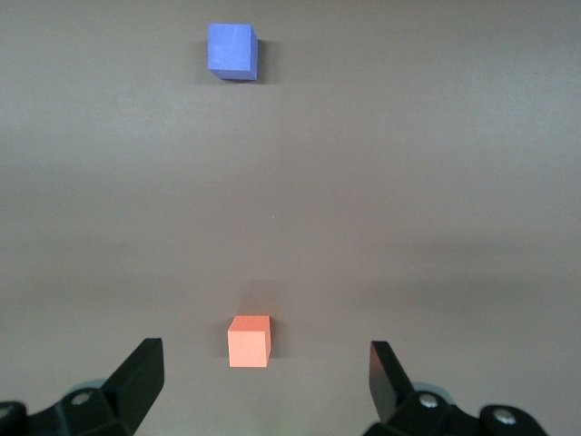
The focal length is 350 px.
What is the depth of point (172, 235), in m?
0.596
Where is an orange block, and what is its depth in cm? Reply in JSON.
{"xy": [249, 331], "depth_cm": 55.8}
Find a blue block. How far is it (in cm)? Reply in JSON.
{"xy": [232, 43], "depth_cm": 48.0}
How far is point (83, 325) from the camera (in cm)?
63.3
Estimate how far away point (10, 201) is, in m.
0.598
